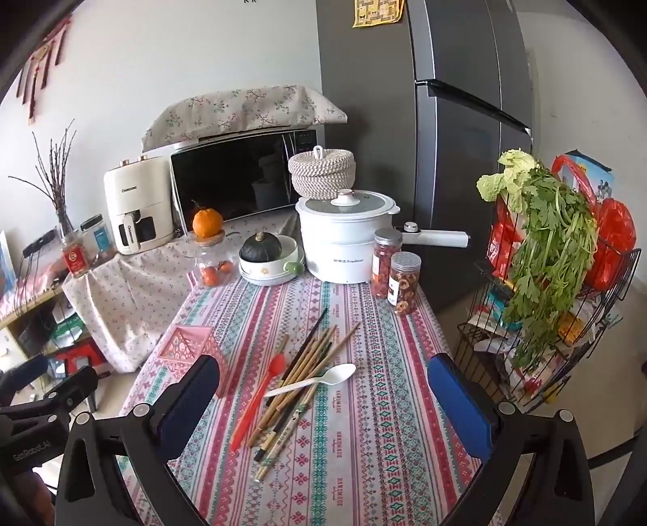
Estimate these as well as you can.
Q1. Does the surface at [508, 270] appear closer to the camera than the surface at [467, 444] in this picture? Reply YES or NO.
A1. NO

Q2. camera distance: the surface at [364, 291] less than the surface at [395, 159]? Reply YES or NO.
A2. YES

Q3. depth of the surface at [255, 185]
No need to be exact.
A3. around 682 millimetres

